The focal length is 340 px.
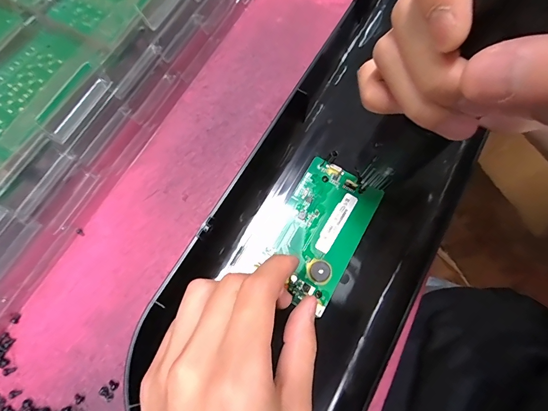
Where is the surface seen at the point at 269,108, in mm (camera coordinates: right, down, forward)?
(-4, -82, 293)

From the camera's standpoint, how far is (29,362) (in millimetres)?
229

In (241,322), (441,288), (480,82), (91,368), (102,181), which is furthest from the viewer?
(441,288)

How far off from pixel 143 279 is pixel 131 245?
27 millimetres

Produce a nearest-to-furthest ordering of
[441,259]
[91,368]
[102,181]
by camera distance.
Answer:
[91,368], [102,181], [441,259]

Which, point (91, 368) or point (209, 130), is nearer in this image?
point (91, 368)

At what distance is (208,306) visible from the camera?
0.164 meters

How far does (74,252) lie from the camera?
0.825 feet

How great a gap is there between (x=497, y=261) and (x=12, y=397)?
743 millimetres

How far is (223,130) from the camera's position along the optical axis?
0.287 m

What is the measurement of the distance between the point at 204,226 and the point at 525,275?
632 millimetres

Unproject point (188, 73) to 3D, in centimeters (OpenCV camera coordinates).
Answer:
(-7.4, -11.3, 29.7)

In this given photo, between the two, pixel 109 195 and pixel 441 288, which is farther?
pixel 441 288

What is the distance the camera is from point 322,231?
0.254m

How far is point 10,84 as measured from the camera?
0.768 ft

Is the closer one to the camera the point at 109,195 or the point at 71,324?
the point at 71,324

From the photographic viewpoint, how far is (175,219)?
0.857 ft

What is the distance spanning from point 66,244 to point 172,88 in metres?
0.148

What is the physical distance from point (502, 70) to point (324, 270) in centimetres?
16.5

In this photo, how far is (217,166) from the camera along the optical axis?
0.276 metres

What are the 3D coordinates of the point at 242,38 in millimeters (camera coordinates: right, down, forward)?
(-29, -152, 315)

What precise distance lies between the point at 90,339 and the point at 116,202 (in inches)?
3.86

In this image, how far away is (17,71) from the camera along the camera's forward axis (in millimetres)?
238
